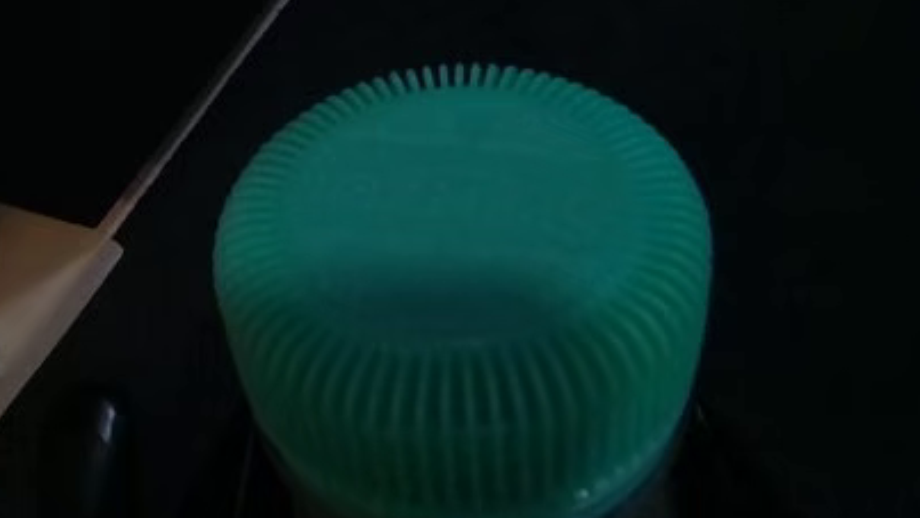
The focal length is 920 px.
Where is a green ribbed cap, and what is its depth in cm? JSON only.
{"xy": [466, 252], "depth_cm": 6.6}
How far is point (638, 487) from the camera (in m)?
0.066
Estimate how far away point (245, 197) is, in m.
0.073
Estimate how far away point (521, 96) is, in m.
0.076
